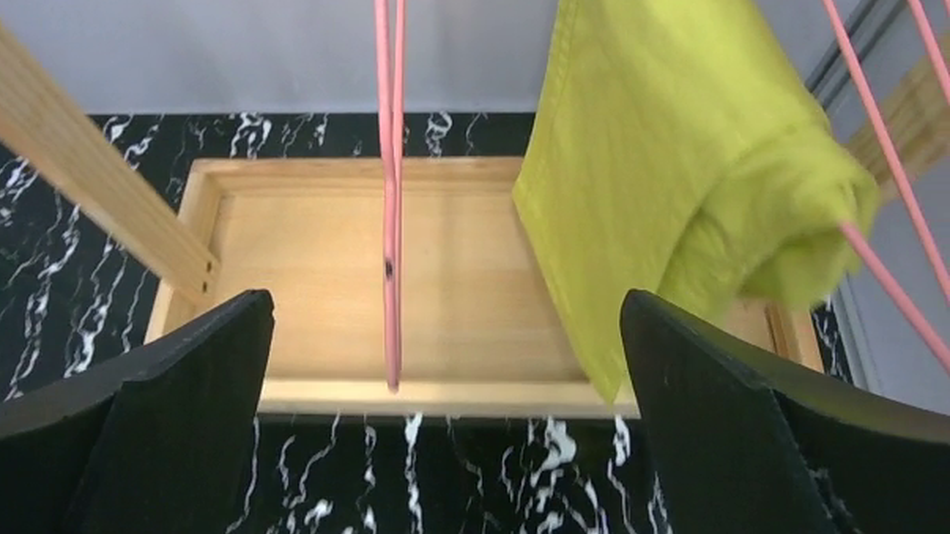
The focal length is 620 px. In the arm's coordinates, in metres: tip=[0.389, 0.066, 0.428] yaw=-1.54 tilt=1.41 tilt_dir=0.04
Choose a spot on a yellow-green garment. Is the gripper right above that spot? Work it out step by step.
Yellow-green garment: at (686, 175)
Spot straight below the gripper: (483, 505)
Gap right in the picture ≈ 0.098 m
Gap up in the picture ≈ 0.094 m
Picture right, in the arm's axes = (cos(yaw), sin(yaw)) = (cos(-1.54), sin(-1.54)) = (0.031, -1.000)
Picture up, in the arm's axes = (-sin(yaw), cos(yaw)) = (1.000, 0.031)
Move = gap right × picture right + gap up × picture up = 0.098 × (0.031, -1.000) + 0.094 × (1.000, 0.031) = (0.097, -0.095) m
New position = tip + move = (0.389, 0.066) + (0.097, -0.095) = (0.486, -0.029) m
Length of the move = √(0.097² + (-0.095)²) = 0.136 m
Lined up (within 0.02 m)? 0.136 ≥ 0.02, so no
